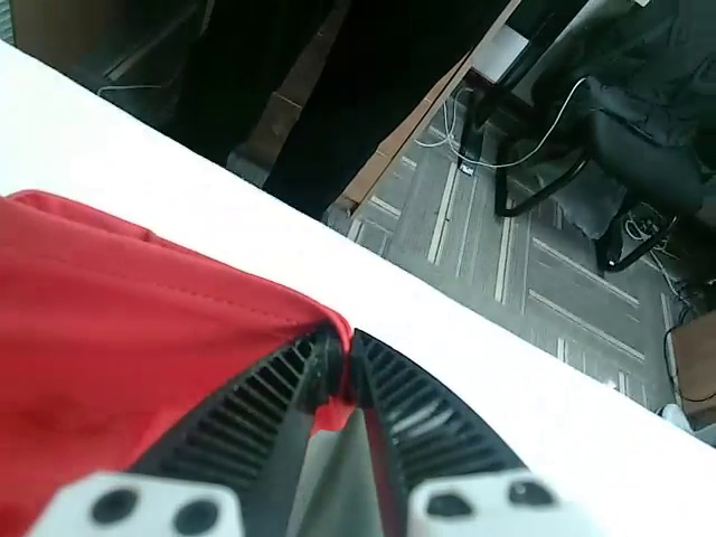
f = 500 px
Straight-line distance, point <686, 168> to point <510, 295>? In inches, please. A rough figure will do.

26 inches

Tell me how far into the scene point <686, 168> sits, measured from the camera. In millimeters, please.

1483 millimeters

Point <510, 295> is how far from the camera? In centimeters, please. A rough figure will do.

139 centimeters

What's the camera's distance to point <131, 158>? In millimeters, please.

315 millimeters

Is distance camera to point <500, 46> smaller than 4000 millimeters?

yes

